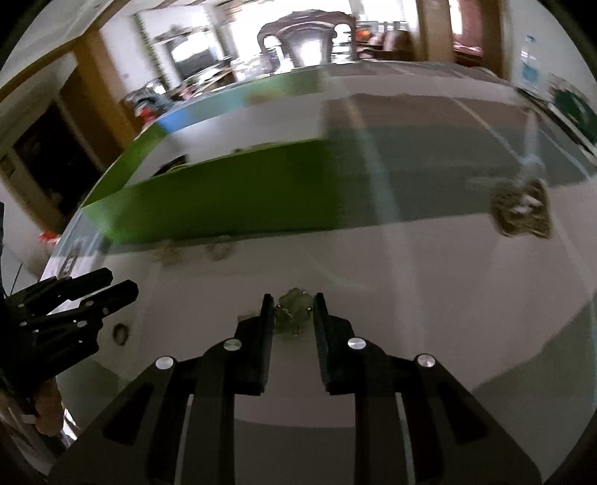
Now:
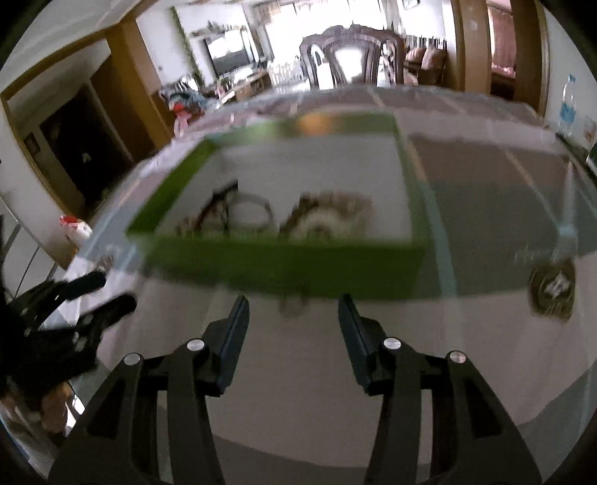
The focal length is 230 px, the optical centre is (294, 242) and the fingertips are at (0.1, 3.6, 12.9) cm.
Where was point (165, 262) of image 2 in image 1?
[121, 237]
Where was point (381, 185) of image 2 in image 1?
[317, 136]
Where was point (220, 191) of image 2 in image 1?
[168, 164]
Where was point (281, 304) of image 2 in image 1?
[210, 248]
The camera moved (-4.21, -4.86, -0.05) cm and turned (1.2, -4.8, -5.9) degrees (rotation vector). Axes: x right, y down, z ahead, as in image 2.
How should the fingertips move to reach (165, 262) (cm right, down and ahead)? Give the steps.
In image 1: (121, 237)
Lens distortion: too large to triangulate
Depth by eye ≈ 21.5 cm
Right of the camera ≈ -13.6 cm
Down from the camera ≈ 2.2 cm
Offset = (right, down, depth) − fingertips = (-13.6, 2.2, 21.5) − (0.1, 3.6, 12.9) = (-13.7, -1.4, 8.6) cm
If I closed now, would that point be between the fingertips? no
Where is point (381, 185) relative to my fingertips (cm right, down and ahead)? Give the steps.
In image 1: (317, 136)
Lens distortion: too large to triangulate
Depth by eye ≈ 24.6 cm
Right of the camera ≈ 10.0 cm
Down from the camera ≈ -6.5 cm
Offset = (right, down, depth) − fingertips = (10.0, -6.5, 24.6) − (0.1, 3.6, 12.9) = (9.9, -10.1, 11.7) cm
If I closed now, would that point be between the fingertips? no
